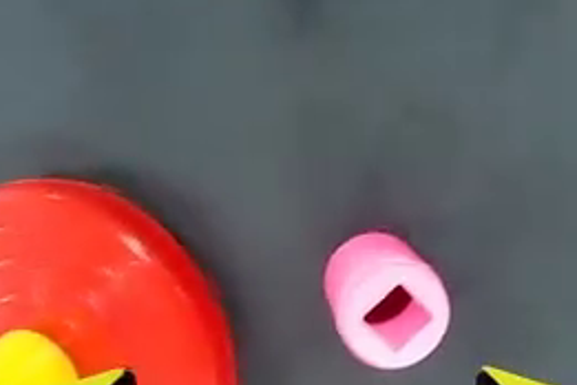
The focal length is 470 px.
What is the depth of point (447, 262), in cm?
19.4
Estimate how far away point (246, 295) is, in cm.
19.4
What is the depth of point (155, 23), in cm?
18.2
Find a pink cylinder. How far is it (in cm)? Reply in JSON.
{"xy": [385, 295], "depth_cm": 14.1}
